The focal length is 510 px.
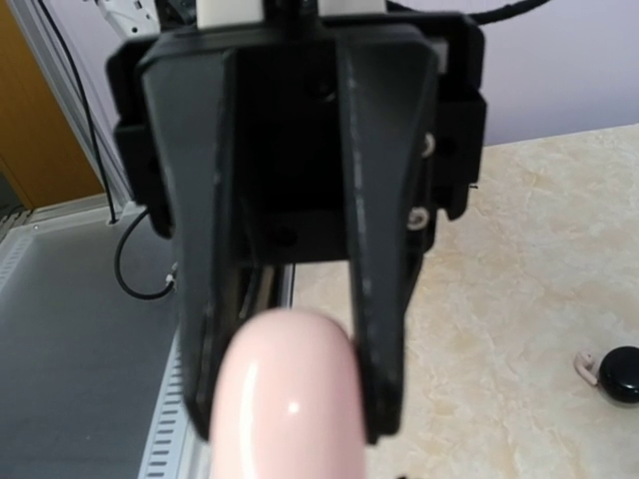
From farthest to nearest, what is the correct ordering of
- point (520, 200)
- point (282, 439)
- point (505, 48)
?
1. point (505, 48)
2. point (520, 200)
3. point (282, 439)

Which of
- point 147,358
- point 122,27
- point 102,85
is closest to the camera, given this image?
point 122,27

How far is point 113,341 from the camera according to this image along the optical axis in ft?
1.83

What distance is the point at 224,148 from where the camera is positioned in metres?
0.09

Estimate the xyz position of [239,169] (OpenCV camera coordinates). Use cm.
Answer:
(-1.4, -1.4, 9.7)

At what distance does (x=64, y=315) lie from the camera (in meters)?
0.62

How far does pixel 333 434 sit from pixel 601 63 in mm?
747

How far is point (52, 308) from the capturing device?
63.4 cm

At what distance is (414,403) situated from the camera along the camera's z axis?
0.42 metres

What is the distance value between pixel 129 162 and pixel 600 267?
480 millimetres

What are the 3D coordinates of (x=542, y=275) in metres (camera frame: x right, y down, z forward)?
(0.229, 0.036, 0.484)

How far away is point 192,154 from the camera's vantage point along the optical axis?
3.60 inches

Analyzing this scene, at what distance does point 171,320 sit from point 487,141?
0.51 metres

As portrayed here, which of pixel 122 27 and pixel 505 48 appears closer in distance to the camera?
pixel 122 27

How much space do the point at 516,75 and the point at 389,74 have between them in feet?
2.10

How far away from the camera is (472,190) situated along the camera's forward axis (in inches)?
24.08

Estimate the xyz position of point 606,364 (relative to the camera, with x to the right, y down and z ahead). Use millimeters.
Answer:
(237, 101, 374)

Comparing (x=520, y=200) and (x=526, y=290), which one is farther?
(x=520, y=200)

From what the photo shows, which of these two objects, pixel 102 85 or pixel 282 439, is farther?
pixel 102 85

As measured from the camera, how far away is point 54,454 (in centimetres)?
45.5

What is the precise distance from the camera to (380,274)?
76 millimetres

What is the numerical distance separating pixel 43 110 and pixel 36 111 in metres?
0.03

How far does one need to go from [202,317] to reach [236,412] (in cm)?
1.7
